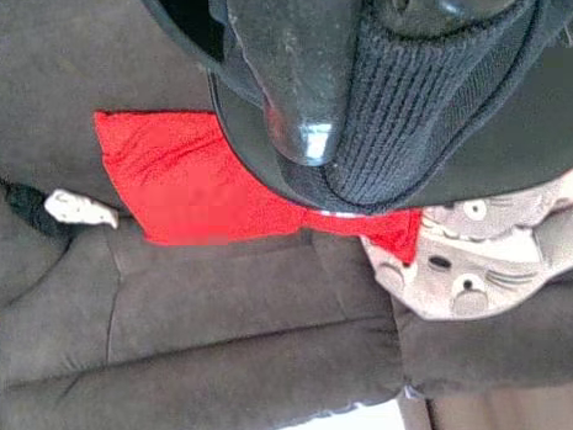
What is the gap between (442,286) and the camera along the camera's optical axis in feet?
3.043

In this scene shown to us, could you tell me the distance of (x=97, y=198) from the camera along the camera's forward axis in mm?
1013

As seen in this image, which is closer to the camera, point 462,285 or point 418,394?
point 462,285

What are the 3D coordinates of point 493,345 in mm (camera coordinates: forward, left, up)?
(1019, -433, -273)

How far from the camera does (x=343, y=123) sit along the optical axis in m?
0.074

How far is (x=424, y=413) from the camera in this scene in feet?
4.048

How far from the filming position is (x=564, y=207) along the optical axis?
2.803 feet

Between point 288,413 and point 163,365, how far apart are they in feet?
0.942

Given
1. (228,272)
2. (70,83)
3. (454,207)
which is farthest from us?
(228,272)

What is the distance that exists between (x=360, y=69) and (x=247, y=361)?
1.069 metres

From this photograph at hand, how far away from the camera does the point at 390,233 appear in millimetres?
931

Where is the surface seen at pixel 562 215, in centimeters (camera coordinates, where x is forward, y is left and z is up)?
(85.2, -49.3, 0.0)

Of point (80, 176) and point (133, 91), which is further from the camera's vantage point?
point (80, 176)

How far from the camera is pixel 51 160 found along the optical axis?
0.884 m

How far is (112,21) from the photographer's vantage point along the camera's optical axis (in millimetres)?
682

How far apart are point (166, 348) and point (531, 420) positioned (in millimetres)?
897

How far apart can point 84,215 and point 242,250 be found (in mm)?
314
